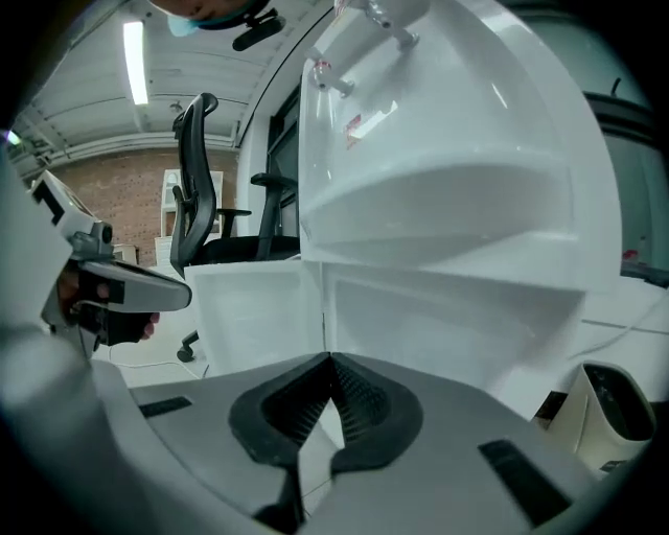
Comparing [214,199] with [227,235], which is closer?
[214,199]

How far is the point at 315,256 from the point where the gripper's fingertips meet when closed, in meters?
0.15

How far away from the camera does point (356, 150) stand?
6.02 inches

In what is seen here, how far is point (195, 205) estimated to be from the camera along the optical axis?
1.428 feet

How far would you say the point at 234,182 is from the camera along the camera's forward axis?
2.33m

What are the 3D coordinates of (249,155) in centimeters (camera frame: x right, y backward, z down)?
(-113.3, -165.4, -154.9)

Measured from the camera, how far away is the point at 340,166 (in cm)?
17.9

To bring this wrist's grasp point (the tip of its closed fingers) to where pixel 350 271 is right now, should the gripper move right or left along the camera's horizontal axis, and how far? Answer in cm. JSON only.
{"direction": "right", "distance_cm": 2.8}

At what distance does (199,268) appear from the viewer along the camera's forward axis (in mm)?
260

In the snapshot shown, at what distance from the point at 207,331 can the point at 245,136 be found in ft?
10.15

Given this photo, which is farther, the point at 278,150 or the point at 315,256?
the point at 278,150

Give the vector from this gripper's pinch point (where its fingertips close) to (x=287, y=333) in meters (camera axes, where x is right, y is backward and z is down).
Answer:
(-0.089, -0.195, 0.072)

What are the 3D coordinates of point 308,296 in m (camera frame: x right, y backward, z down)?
(-0.043, -0.254, 0.039)

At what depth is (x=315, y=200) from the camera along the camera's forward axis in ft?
0.68

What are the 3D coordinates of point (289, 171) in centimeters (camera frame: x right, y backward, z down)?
(-49.5, -149.3, -107.9)

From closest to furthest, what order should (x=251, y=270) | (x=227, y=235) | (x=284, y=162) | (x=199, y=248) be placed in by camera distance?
(x=251, y=270) < (x=199, y=248) < (x=227, y=235) < (x=284, y=162)

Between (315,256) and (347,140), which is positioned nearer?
(347,140)

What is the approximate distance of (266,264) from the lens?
9.85 inches

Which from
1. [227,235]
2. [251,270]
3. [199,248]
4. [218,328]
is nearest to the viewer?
[251,270]

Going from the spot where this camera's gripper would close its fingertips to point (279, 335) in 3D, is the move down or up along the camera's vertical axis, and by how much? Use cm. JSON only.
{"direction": "down", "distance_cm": 7.8}

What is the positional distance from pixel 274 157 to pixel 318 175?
2193 millimetres

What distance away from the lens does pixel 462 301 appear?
4.12 inches

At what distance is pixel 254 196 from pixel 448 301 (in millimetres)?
2264

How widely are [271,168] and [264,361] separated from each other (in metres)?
2.28

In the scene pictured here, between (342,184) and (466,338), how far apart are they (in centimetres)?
20.4

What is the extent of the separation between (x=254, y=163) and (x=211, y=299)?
2206 millimetres

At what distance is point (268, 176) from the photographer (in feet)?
1.57
